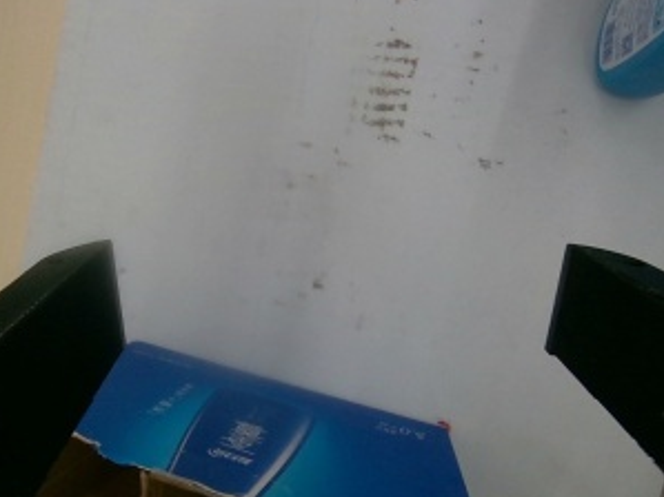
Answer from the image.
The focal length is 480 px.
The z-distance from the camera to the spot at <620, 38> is 0.301 metres.
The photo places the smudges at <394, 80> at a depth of 0.347 metres.
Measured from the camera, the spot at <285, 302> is 0.360 metres away.
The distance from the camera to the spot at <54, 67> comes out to 0.371 metres.
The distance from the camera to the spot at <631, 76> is 0.302 metres.
